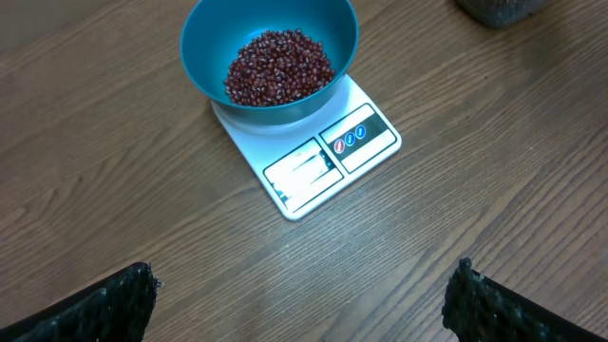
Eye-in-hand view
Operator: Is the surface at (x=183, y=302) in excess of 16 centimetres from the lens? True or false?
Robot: True.
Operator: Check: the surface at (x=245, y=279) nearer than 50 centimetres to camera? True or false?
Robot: True.
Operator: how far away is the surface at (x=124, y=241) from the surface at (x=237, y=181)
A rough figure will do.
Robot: The distance is about 13 centimetres.
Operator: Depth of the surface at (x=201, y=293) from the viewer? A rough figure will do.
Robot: Around 30 centimetres.
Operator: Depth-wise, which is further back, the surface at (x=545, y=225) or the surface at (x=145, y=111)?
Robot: The surface at (x=145, y=111) is deeper.
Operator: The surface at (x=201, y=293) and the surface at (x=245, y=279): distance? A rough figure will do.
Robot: Looks like 5 centimetres.
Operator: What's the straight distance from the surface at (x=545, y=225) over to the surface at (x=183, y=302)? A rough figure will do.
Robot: approx 37 centimetres
